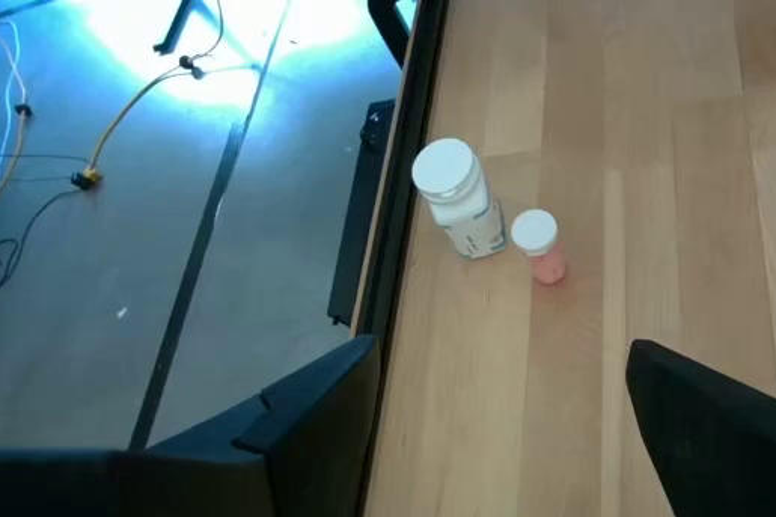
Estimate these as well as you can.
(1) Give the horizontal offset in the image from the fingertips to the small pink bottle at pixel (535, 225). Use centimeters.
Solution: 3.2cm to the right.
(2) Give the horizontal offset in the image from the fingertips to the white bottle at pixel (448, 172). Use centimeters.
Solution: 1.8cm to the left.
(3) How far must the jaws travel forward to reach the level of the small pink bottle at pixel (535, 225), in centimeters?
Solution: 17.8cm.
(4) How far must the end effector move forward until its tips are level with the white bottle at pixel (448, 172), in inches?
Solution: 7.7in.
